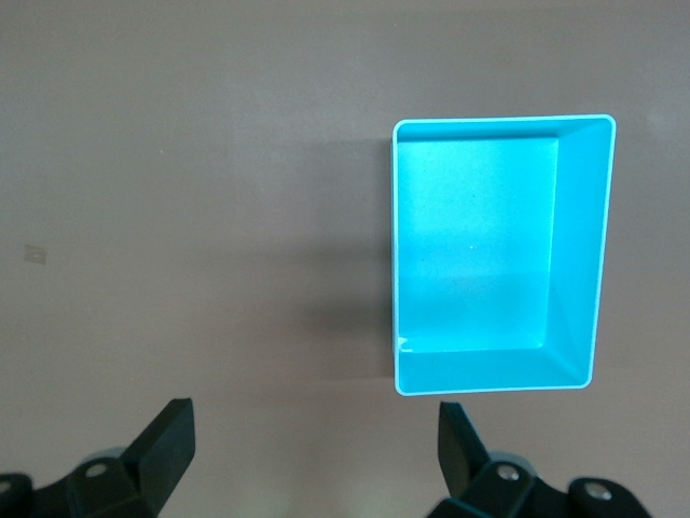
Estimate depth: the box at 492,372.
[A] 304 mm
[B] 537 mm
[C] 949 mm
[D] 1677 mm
B
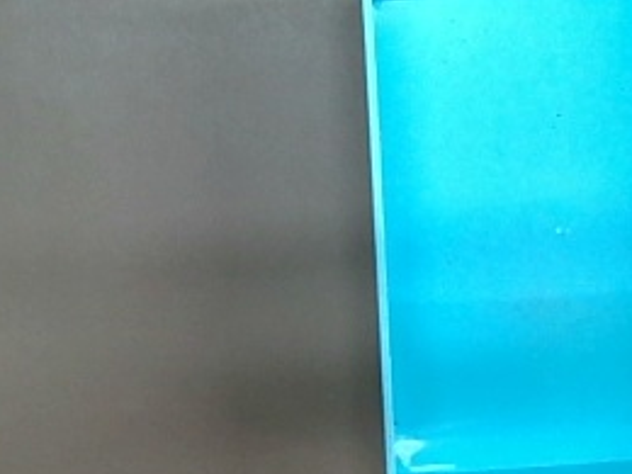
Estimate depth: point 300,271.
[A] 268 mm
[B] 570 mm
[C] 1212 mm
B
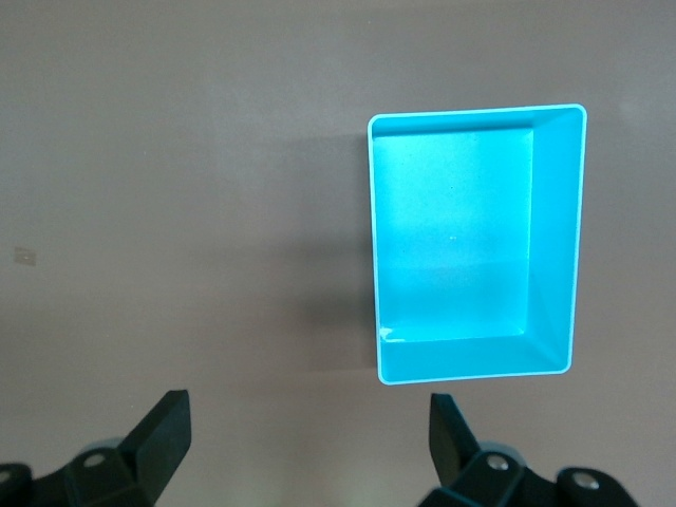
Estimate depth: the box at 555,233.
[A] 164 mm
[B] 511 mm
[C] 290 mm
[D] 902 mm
B
